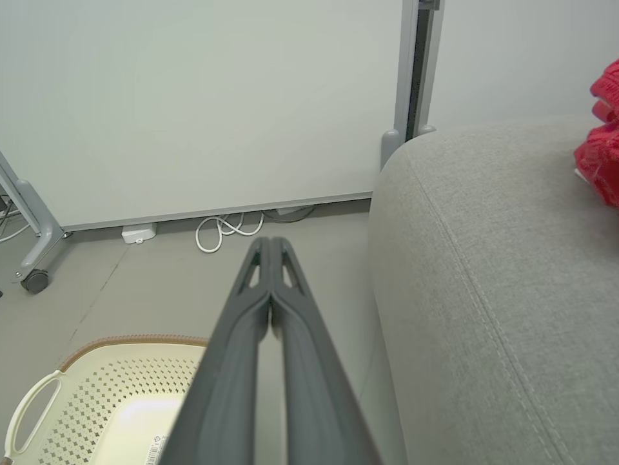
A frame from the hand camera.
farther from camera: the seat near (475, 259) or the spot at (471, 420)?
the seat near (475, 259)

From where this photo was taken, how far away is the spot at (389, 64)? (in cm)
64.0 cm

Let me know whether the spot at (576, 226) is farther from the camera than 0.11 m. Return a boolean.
true

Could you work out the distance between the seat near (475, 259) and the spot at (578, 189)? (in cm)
12.1 cm

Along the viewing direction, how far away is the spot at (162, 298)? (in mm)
703 mm

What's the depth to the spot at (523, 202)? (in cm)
30.1 cm

